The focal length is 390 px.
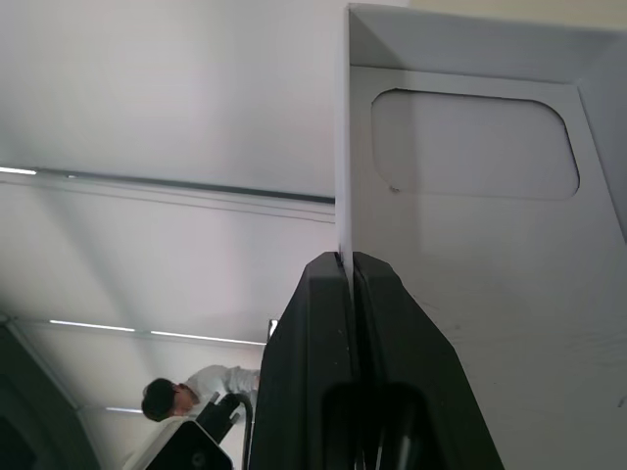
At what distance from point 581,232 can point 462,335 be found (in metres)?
0.066

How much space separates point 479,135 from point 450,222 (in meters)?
0.043

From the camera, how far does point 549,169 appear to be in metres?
0.149

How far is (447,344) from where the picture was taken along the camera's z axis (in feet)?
0.220

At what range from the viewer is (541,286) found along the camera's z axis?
0.412ft

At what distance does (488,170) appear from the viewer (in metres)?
0.145

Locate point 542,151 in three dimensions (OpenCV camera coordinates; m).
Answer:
(0.093, -0.033, 0.152)

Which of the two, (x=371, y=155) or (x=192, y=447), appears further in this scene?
(x=192, y=447)

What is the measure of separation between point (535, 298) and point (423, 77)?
0.094 m

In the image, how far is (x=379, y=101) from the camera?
0.150 m

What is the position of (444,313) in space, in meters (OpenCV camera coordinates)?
(0.040, 0.024, 0.115)

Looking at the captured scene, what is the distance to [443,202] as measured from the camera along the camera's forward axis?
0.137m

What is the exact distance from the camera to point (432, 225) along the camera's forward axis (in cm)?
13.1

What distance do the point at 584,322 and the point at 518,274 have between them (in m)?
0.024

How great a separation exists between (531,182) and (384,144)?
5.8cm

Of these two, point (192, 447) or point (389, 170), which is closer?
point (389, 170)

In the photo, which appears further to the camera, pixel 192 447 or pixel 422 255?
pixel 192 447

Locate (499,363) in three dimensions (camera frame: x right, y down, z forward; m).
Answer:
(0.056, 0.038, 0.112)

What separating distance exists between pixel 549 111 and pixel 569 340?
0.096m

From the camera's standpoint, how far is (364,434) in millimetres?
65

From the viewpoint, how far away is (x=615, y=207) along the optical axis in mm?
144
